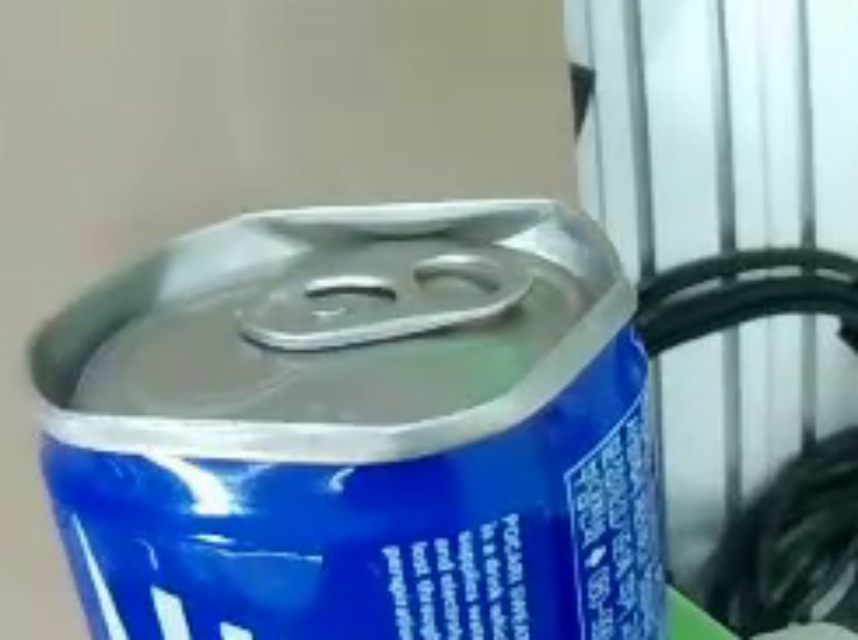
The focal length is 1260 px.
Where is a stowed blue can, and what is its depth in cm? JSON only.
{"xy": [351, 452], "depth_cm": 8.3}
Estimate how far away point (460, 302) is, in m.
0.100
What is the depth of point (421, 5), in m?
0.301
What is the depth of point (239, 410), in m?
0.089
